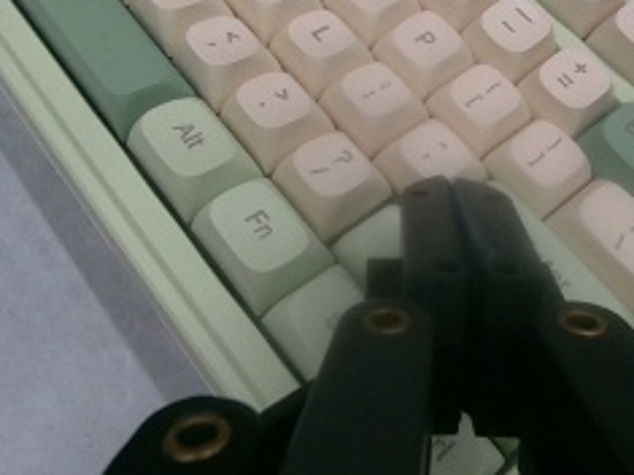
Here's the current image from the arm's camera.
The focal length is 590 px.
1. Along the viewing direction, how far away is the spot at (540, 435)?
67 mm
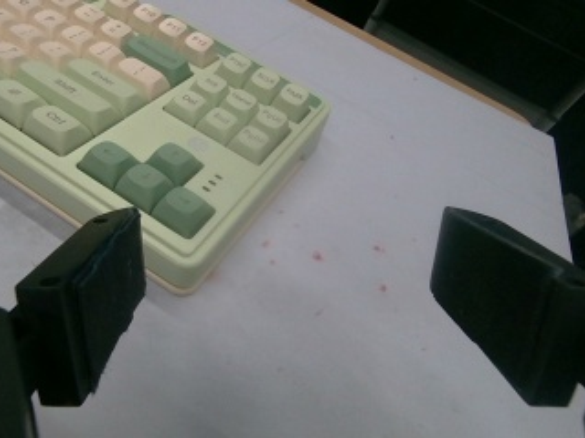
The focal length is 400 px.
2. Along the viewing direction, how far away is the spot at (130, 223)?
86 mm
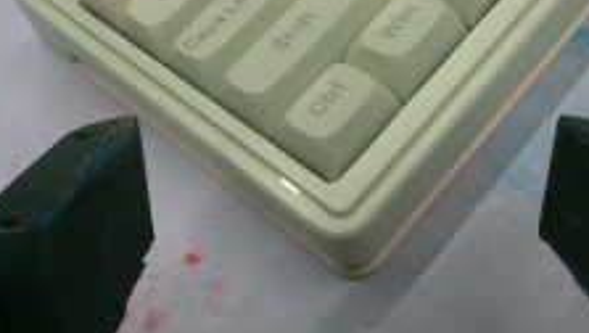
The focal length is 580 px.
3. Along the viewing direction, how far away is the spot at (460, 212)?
128 mm
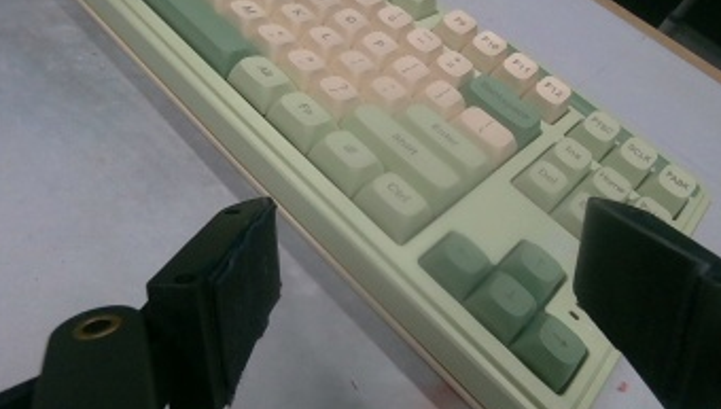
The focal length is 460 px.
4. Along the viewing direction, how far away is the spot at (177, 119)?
189 mm
